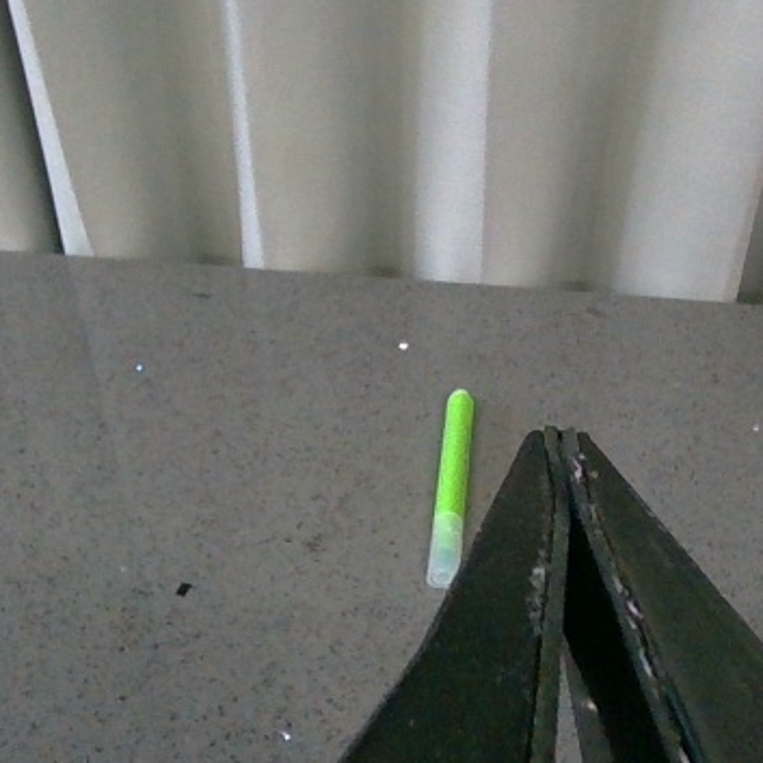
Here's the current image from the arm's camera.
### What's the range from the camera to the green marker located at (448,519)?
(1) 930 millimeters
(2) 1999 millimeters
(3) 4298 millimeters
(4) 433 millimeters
(4) 433 millimeters

